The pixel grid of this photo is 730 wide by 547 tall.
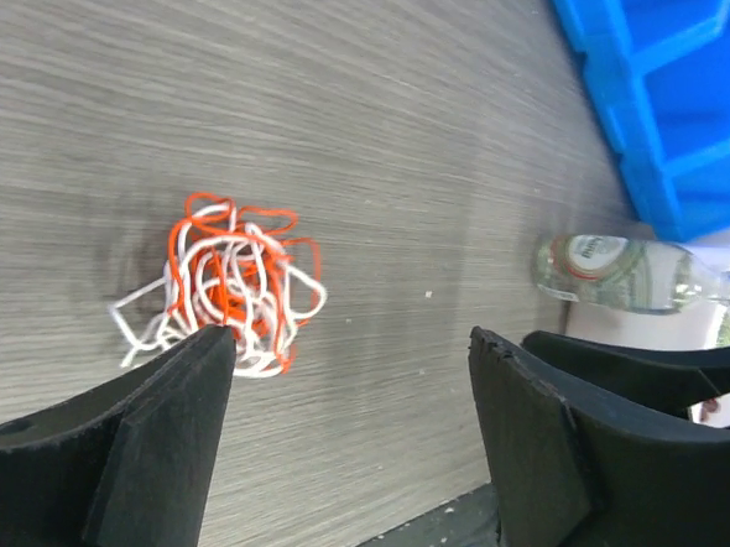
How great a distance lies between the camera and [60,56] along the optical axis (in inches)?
7.46

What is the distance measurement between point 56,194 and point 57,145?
0.065 feet

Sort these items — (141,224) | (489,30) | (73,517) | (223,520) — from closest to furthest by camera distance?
1. (73,517)
2. (141,224)
3. (223,520)
4. (489,30)

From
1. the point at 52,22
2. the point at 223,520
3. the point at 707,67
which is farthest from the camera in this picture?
the point at 707,67

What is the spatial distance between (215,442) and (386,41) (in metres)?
0.264

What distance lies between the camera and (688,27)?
1.339 feet

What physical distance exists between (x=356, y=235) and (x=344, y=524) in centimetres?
20.6

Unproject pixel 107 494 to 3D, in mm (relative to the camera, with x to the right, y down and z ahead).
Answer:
(-39, 33, 72)

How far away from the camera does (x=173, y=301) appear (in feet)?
0.713

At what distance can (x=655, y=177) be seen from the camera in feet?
1.801

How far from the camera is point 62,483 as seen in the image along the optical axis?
61 millimetres

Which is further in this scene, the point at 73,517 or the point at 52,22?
the point at 52,22

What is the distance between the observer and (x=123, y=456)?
77mm

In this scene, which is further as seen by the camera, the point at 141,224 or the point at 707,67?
the point at 707,67

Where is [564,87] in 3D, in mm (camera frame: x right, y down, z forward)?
(192, -179, 467)

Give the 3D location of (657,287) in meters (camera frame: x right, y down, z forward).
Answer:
(0.242, 0.012, 0.399)

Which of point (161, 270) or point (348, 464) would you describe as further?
point (348, 464)

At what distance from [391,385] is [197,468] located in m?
0.254

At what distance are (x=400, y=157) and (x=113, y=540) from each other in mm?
288

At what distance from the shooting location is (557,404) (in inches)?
3.37

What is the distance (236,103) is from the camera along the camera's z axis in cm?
24.3

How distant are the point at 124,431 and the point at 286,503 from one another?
0.839 ft

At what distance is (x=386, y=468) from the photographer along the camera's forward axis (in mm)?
366
